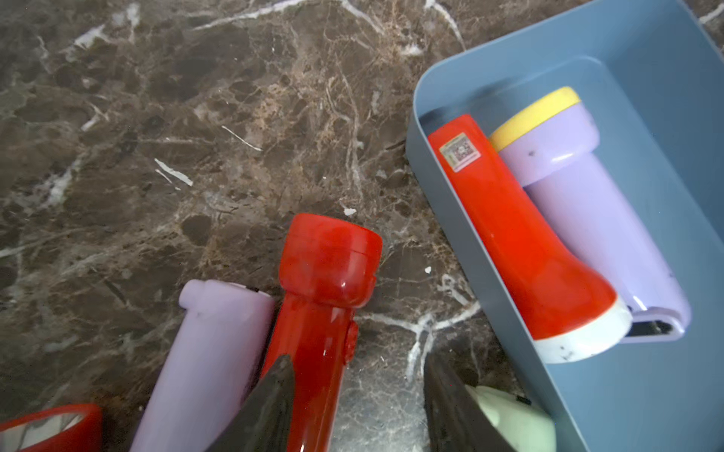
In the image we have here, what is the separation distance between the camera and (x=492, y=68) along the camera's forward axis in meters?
0.15

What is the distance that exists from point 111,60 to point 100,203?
86 mm

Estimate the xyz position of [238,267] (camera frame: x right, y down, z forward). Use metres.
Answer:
(-0.067, 0.022, 0.141)

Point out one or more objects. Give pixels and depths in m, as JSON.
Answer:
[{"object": "lilac flashlight", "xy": [204, 353], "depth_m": 0.102}]

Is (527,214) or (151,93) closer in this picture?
(527,214)

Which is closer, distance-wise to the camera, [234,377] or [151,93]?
[234,377]

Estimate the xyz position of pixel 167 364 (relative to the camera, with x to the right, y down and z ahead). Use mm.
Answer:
(-78, 53, 103)

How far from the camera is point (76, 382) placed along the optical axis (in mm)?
125

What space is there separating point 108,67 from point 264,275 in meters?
0.15

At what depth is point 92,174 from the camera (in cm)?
14.3

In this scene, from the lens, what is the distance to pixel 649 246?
0.12 meters

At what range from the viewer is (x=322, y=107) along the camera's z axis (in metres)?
0.16

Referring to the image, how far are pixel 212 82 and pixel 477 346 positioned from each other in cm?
21.9

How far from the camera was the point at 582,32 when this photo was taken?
15.8 centimetres

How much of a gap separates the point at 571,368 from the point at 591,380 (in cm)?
1.3

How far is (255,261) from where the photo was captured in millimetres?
143

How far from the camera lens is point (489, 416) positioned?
0.369 ft

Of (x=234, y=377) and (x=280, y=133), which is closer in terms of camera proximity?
(x=234, y=377)
